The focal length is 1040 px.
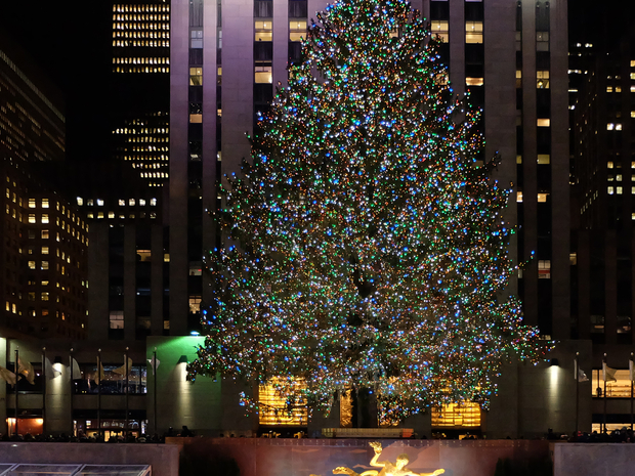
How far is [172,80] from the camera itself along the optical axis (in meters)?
72.9

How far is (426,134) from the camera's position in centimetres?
4162

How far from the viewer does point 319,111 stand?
42.5 meters

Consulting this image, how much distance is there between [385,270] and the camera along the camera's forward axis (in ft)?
130

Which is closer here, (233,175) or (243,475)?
(243,475)

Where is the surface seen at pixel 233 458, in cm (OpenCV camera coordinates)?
(-317, 826, 3905)

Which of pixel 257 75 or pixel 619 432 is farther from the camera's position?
pixel 257 75

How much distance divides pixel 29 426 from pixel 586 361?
42.4m

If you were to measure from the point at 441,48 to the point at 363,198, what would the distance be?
2769 cm

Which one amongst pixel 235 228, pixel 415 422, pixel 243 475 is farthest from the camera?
pixel 415 422

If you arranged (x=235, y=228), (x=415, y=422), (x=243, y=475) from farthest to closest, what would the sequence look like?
(x=415, y=422), (x=235, y=228), (x=243, y=475)

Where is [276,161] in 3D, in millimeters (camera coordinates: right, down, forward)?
(-1766, -3286, 44737)

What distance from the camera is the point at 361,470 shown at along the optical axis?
38100 mm

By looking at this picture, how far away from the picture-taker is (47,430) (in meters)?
71.1

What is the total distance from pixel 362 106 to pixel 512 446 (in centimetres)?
1471

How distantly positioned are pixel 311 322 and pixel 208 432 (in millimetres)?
24180

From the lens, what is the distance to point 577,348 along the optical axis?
64165mm

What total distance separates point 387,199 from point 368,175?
4.42 feet

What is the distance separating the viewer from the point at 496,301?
51453 mm

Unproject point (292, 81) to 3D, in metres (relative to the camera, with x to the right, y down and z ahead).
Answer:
(-1.06, -6.68, 44.62)

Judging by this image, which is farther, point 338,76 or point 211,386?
point 211,386

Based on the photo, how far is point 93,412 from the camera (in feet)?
247

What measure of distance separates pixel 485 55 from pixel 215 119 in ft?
61.2
